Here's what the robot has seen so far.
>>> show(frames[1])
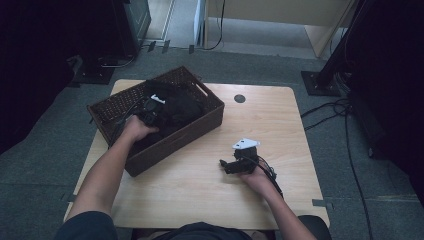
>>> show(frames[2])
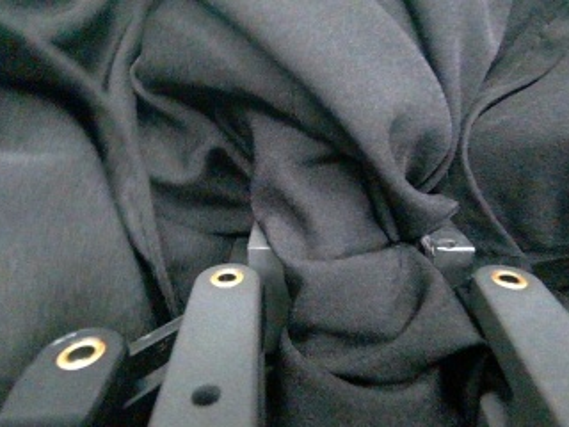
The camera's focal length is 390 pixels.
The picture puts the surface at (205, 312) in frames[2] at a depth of 2.8 inches.
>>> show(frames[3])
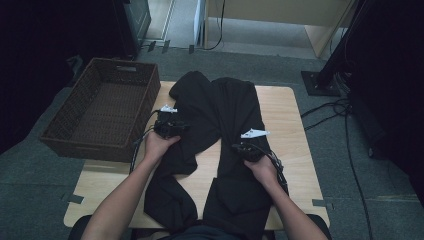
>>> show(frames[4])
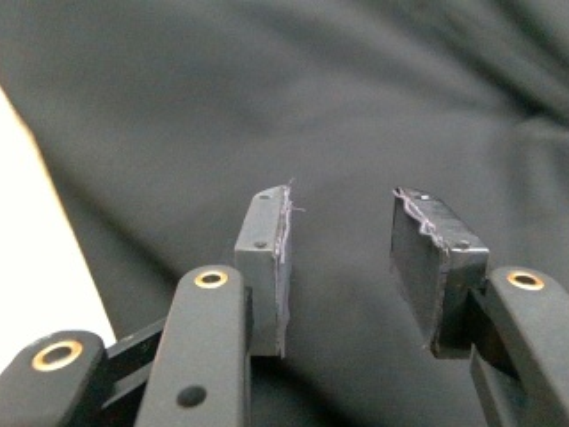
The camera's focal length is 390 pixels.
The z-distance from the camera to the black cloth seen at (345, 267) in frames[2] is 3.2 inches.
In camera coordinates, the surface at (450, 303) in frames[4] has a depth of 3.0 inches.
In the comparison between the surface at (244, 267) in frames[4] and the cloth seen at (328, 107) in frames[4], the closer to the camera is the surface at (244, 267) in frames[4].
